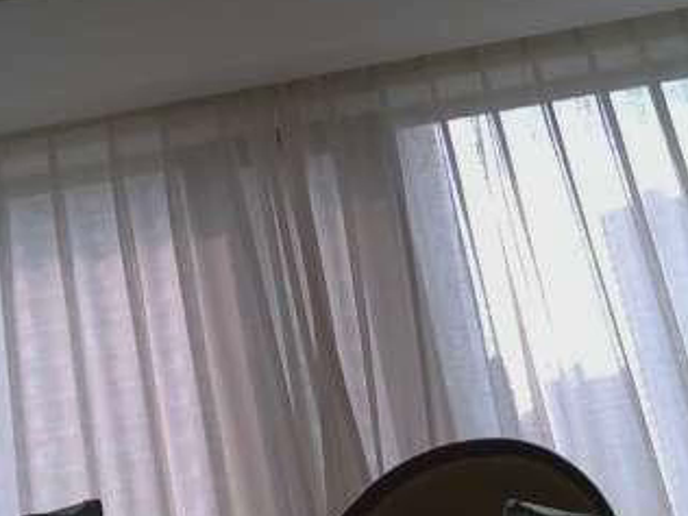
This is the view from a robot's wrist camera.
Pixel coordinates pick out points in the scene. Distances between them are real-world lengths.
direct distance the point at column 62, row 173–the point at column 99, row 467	0.97 m
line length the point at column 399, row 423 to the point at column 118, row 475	0.86 m
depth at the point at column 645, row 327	2.64 m
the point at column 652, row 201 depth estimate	2.76 m
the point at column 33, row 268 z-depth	2.65 m
